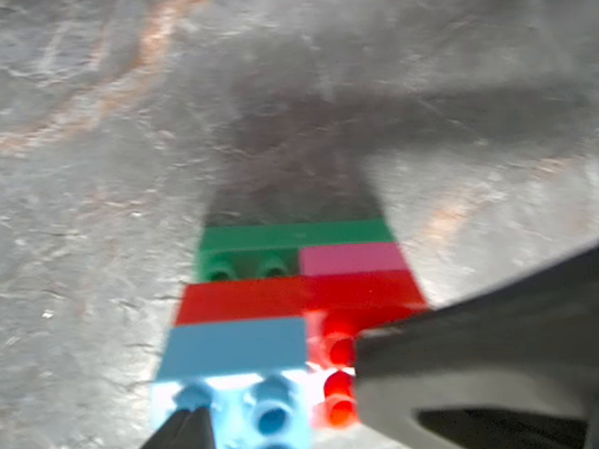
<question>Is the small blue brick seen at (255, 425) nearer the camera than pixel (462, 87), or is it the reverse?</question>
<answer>Looks like the small blue brick seen at (255, 425).</answer>
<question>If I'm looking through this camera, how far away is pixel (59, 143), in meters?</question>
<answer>Roughly 0.179 meters.</answer>
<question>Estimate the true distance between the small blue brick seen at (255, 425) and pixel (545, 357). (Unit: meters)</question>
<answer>roughly 0.060 meters</answer>
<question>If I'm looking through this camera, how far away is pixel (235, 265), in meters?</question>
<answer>Approximately 0.172 meters.</answer>
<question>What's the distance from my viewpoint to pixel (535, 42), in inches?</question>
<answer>Pixel (535, 42) sits about 6.8 inches away.</answer>
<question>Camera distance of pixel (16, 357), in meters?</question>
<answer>That's 0.202 meters.</answer>
